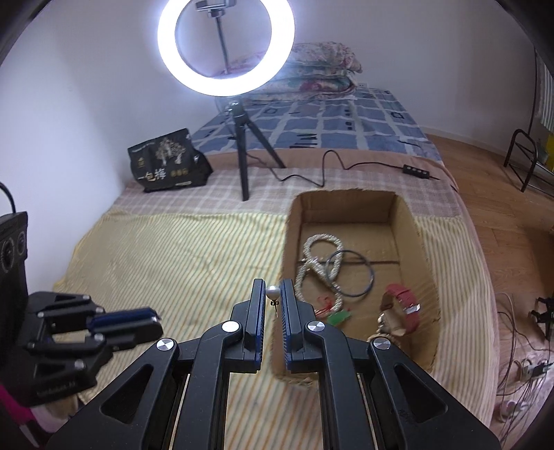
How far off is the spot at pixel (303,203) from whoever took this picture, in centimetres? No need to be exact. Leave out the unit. 33
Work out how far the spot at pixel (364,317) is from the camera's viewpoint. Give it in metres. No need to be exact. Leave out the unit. 0.23
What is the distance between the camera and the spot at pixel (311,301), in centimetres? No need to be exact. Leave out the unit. 26
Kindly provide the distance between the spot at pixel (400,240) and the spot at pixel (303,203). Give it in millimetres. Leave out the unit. 162
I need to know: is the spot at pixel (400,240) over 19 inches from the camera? No
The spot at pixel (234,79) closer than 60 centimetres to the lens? Yes
